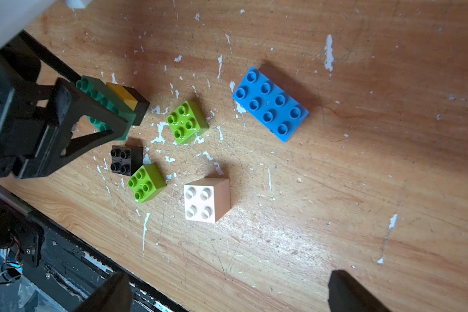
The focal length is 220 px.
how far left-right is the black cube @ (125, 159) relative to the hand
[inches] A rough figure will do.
About 5 in to the left, I think.
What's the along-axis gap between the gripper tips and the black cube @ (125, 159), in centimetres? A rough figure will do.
Estimated 18 cm.
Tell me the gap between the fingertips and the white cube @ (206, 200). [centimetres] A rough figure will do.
11 cm in a straight line.
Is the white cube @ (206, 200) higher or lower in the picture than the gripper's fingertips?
In the picture, the white cube @ (206, 200) appears higher than the gripper's fingertips.
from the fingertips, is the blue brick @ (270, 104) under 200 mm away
yep
